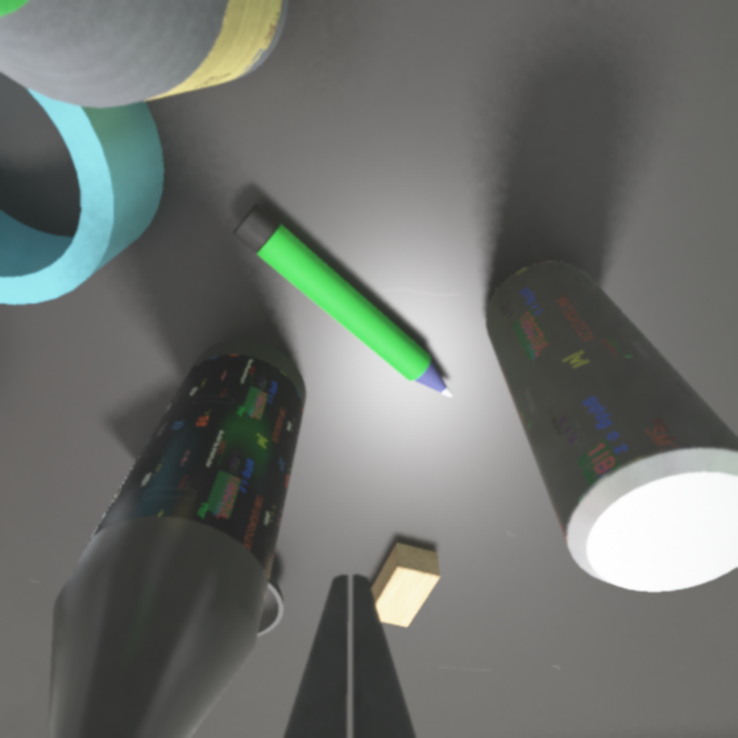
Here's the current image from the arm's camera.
Taking the marker located at (336, 297) as the reference, how far behind it is the block located at (405, 583) in depth in mm? 100 millimetres
Work out how far the block located at (405, 583) is from the bottle located at (181, 555). Answer in mm. 210 millimetres
What's farther from the viewpoint: the can located at (616, 434) or the surface at (207, 472)? the surface at (207, 472)
Estimate the camera's range to the surface at (218, 179). Answer in mm. 217 millimetres
